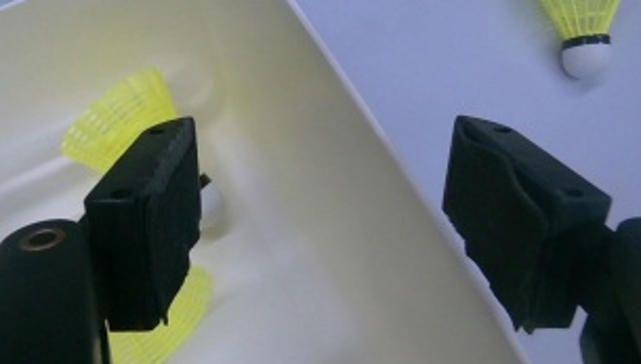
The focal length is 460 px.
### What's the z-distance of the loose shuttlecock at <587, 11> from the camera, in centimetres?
29.0 cm

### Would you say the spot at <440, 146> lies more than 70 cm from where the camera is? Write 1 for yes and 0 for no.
0

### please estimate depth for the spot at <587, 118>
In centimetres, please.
30.7 cm

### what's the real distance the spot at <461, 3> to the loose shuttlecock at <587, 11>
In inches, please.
3.1 in

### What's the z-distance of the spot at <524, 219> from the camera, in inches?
3.3 in

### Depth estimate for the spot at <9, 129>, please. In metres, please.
0.234 m

